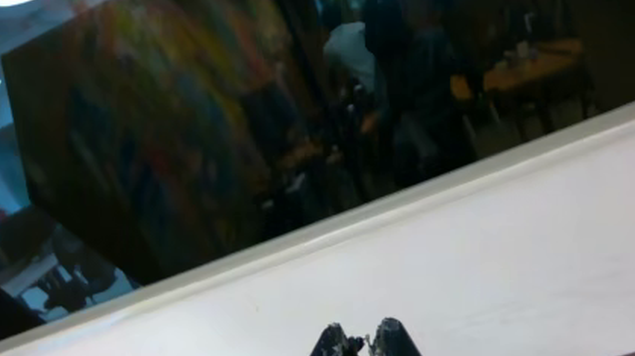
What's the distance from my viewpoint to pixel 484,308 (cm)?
75.0 cm
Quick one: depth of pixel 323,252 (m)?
0.759 m
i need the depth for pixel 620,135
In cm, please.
65.0 cm
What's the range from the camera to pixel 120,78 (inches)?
32.5 in
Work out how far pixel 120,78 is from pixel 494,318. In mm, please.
716 mm
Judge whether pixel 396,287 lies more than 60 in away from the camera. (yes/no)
No
